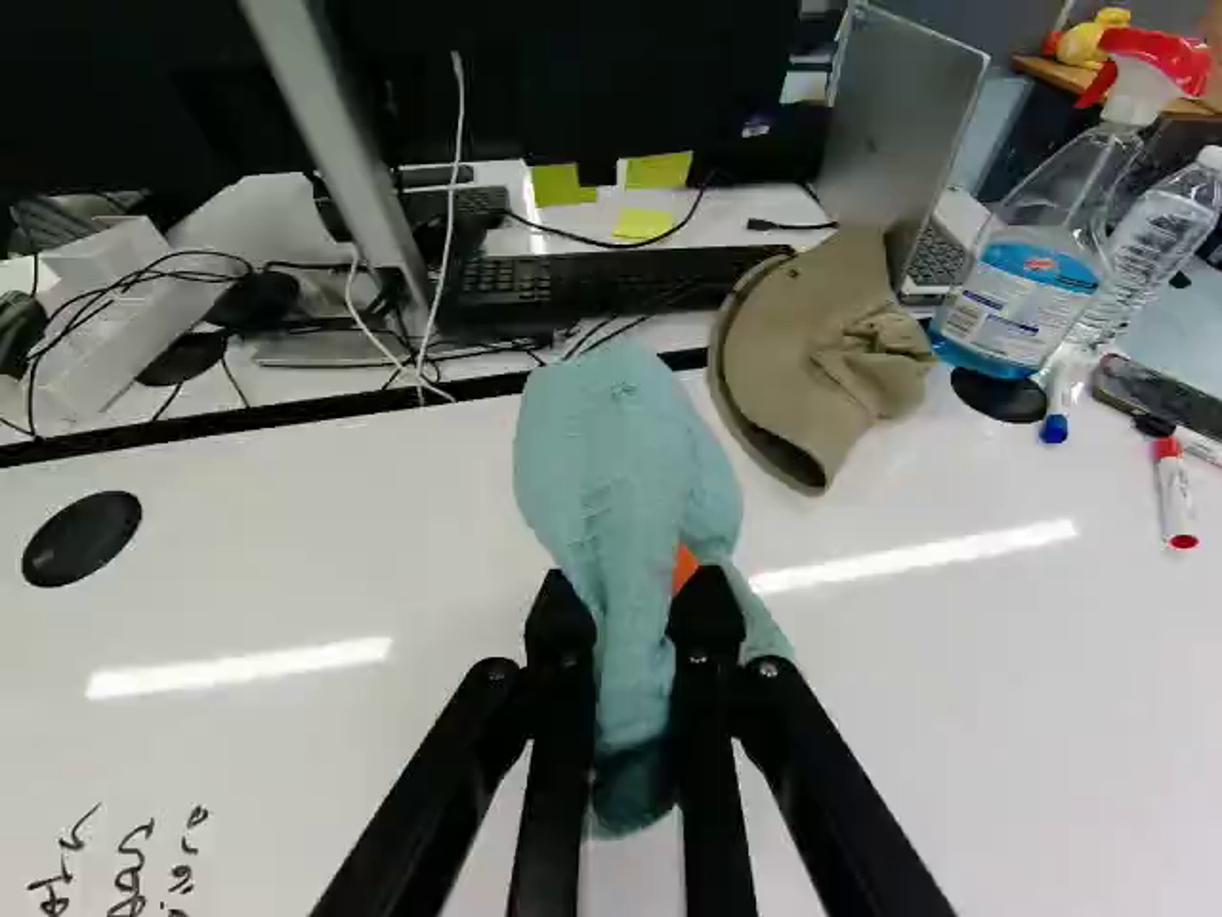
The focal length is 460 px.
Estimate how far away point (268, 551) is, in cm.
34.1
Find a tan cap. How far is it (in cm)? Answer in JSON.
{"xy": [825, 363], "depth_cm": 42.1}
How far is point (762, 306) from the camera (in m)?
0.485
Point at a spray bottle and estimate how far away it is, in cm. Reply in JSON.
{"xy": [1020, 285], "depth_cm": 39.4}
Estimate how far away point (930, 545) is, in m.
0.347
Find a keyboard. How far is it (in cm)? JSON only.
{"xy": [573, 281], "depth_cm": 51.0}
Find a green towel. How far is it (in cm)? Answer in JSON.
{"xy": [623, 461], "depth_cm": 12.3}
